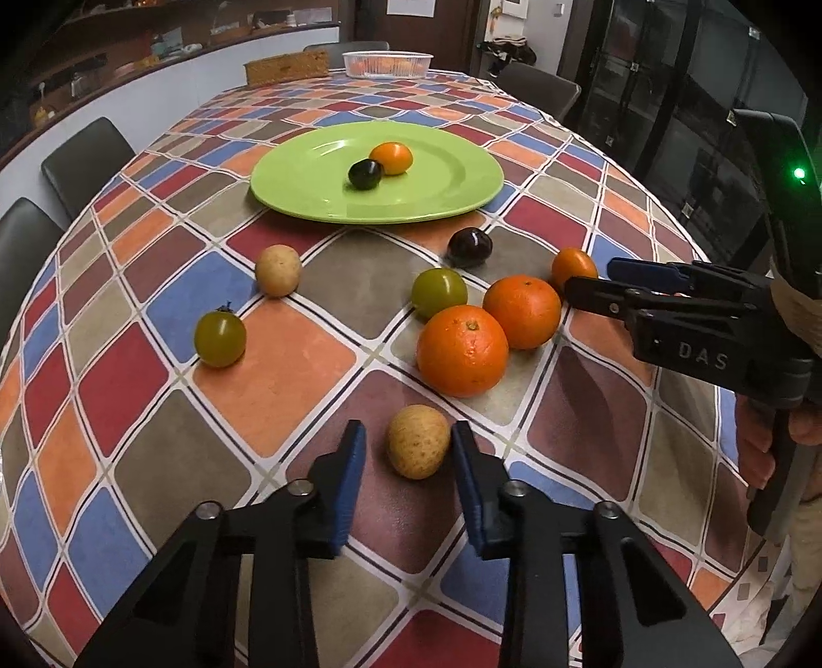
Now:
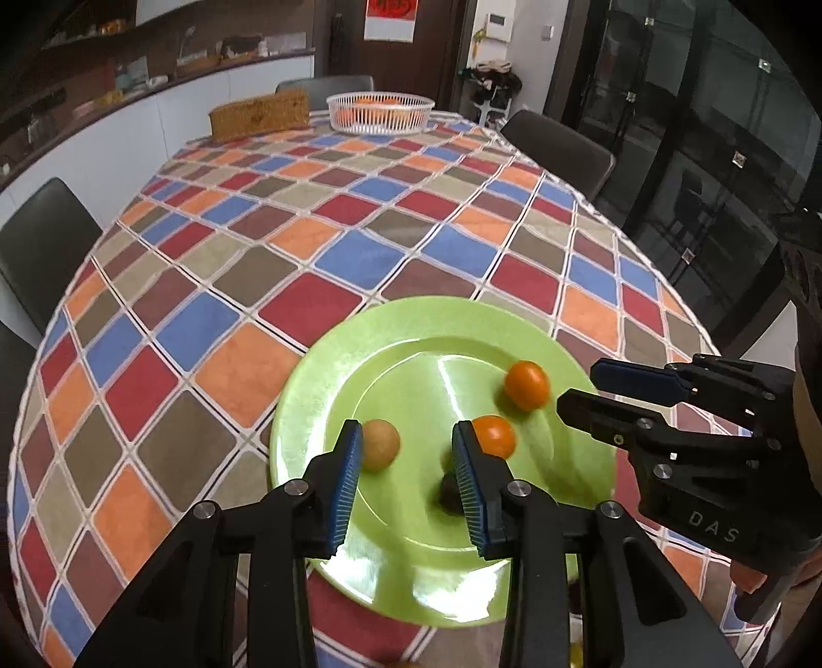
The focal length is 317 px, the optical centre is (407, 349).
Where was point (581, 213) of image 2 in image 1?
[543, 124]
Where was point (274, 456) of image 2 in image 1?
[259, 165]
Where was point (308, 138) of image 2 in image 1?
[326, 81]
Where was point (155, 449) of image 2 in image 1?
[181, 196]
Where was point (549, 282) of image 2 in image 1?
[486, 137]
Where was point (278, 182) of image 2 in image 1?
[298, 100]
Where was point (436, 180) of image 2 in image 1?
[418, 97]
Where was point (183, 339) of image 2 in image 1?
[217, 157]
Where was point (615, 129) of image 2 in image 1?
[619, 99]
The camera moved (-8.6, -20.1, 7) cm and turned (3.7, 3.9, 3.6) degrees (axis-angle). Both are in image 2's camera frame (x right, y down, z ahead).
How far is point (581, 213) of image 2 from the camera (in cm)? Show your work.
Same point in image 1: (543, 124)
Lens distortion: too large to triangulate
Depth by eye ≈ 44.4 cm
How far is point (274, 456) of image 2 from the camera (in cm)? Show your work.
Same point in image 1: (259, 165)
Lens distortion: too large to triangulate
Depth by eye ≈ 15.7 cm
